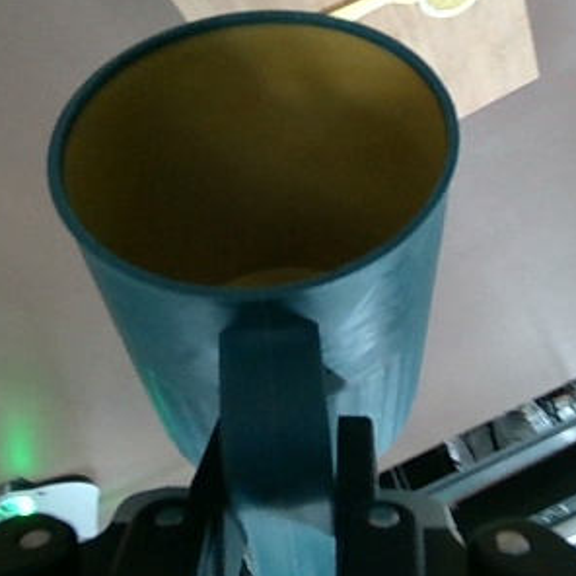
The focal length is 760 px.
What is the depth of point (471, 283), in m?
1.054
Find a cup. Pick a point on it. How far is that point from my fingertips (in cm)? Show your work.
Where the fingertips would meet: at (293, 486), depth: about 16.4 cm
Cup: at (267, 252), depth: about 23.4 cm
Ahead = object depth - fingertip depth = 23.4 - 16.4 = 7.0 cm
Right of the fingertips: about -1.2 cm
Down from the fingertips: about -4.6 cm
Straight-line distance = sqrt(ahead^2 + right^2 + down^2) = sqrt(7.0^2 + (-1.2)^2 + (-4.6)^2) = 8.5 cm
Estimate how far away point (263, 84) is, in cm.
19.2
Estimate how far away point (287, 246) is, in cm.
23.3
